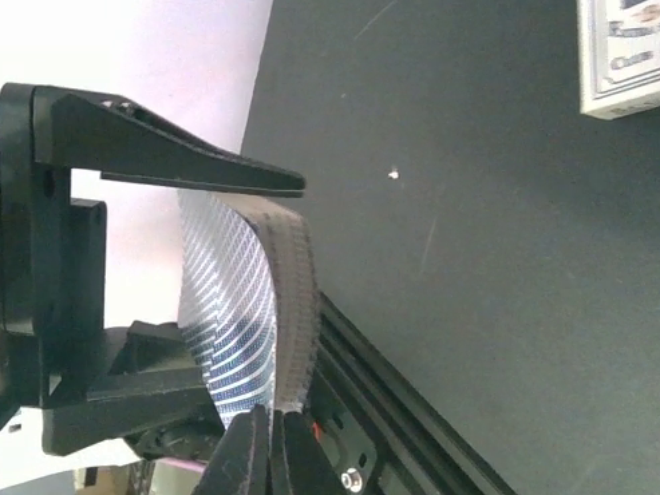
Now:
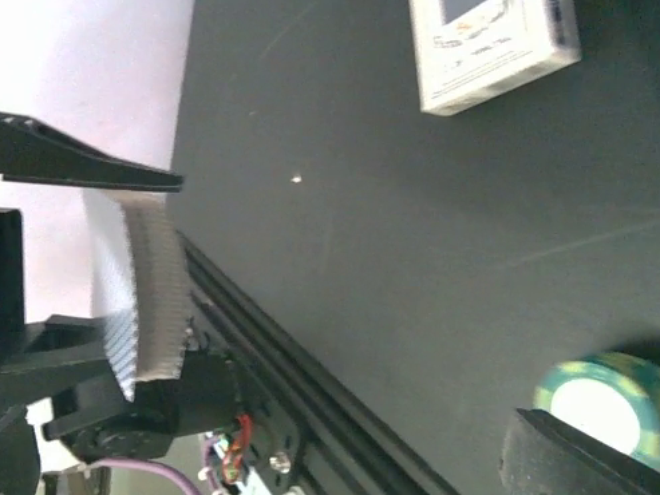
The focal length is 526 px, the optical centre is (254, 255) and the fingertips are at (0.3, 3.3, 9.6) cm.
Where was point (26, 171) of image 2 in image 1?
[128, 169]
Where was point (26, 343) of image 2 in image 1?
[109, 358]
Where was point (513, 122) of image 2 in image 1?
out of view
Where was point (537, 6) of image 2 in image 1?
out of view
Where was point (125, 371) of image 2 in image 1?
[233, 410]
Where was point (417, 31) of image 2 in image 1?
[584, 12]
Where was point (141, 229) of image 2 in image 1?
[272, 251]
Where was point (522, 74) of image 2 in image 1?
out of view
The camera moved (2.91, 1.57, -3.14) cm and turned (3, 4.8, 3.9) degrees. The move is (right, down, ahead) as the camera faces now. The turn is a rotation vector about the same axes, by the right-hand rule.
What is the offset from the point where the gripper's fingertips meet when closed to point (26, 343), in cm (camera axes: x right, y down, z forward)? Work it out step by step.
Same point in image 1: (109, 358)
Lens distortion: small
Without the rotation = (109, 358) rotated by (-3, -4.8, -3.9) degrees = (67, 402)
Shift in y = 402 − 343 = 59 px
Pixels from centre = 402 − 255 = 147 px
Depth = (focal length × move down − pixels from centre × move ahead) ÷ shift = (526 × 1.57 − 147 × (-3.14)) ÷ 59 = (825.82 − (-461.58)) ÷ 59 = 1287.4 ÷ 59 = 21.8 cm
Right of the camera = (x − centre x) × depth ÷ focal length = (26 − 254) × 21.8 ÷ 526 = -9.4 cm
Down from the camera = (y − centre y) × depth ÷ focal length = (343 − 255) × 21.8 ÷ 526 = 3.6 cm
Offset = (right, down, depth) − fingertips = (-9.4, 3.6, 21.8) − (0.3, 3.3, 9.6) = (-9.7, 0.3, 12.2) cm
If I closed now, would that point be between the fingertips? no
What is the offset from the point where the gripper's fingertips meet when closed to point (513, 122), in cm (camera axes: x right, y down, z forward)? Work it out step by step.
Same point in image 1: out of view, so can't triangulate
Depth by eye ≈ 23.5 cm
Right of the camera = (x − centre x) × depth ÷ focal length = (513 − 254) × 23.5 ÷ 526 = 11.6 cm
Down from the camera = (y − centre y) × depth ÷ focal length = (122 − 255) × 23.5 ÷ 526 = -5.9 cm
Offset = (right, down, depth) − fingertips = (11.6, -5.9, 23.5) − (0.3, 3.3, 9.6) = (11.3, -9.2, 13.9) cm
If I closed now, would that point be between the fingertips? no
